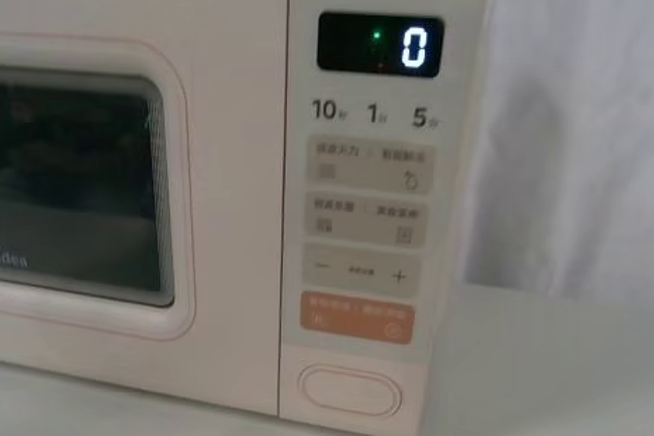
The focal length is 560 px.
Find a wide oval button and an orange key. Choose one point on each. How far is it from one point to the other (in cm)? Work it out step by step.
Wide oval button: pixel (349, 393), depth ≈ 30.8 cm
Orange key: pixel (359, 317), depth ≈ 28.6 cm
Gap across the image ≈ 4.4 cm
Depth gap = 30.8 − 28.6 = 2.2 cm
Total distance = √(gap across the image² + depth gap²) = √(4.4² + 2.2²) = 4.9 cm
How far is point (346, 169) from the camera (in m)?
0.26
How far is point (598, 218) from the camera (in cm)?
56.7
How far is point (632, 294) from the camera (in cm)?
58.7
